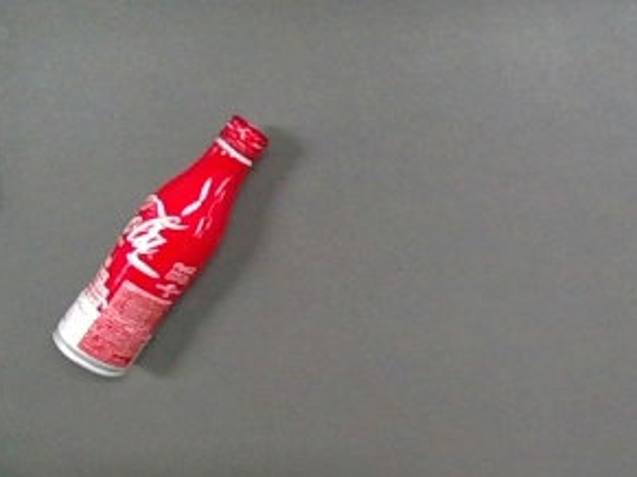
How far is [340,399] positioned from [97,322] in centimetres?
16.5

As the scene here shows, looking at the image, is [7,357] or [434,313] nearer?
[434,313]

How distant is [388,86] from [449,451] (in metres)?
0.252

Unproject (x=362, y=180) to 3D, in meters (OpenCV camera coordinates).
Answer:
(0.031, -0.038, 0.575)

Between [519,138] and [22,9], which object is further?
[22,9]

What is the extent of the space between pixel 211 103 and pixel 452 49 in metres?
0.163

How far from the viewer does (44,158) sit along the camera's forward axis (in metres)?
0.606

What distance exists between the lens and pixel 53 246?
607mm

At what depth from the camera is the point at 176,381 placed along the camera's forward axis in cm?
59.7

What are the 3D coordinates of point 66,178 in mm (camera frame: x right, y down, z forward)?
(-167, -38, 604)

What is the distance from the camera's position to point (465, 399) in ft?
1.862

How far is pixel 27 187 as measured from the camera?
0.608 m

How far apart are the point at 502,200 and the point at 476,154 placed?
0.035 metres

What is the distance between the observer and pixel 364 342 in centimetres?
57.7

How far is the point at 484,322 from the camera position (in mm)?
565

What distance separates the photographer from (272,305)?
1.922 ft

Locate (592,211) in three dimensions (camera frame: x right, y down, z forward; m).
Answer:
(0.183, -0.019, 0.553)

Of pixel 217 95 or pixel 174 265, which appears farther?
pixel 217 95

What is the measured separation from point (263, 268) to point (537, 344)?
0.635 feet

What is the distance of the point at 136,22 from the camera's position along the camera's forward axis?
1.949 ft

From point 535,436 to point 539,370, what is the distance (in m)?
0.047
